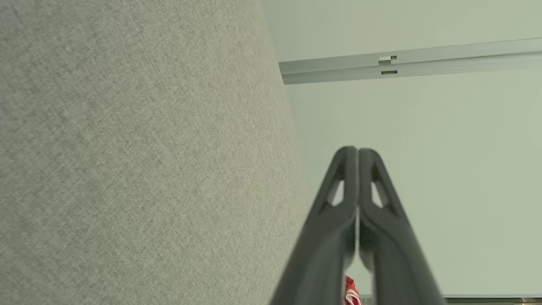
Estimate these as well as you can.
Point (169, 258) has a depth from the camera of 0.21 m.
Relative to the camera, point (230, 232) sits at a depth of 0.27 m.
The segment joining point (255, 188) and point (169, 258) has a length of 0.11 m.
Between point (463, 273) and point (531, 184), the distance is 0.44 m.
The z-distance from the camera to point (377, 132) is 0.83 m.
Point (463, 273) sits 1.14 m from the camera.
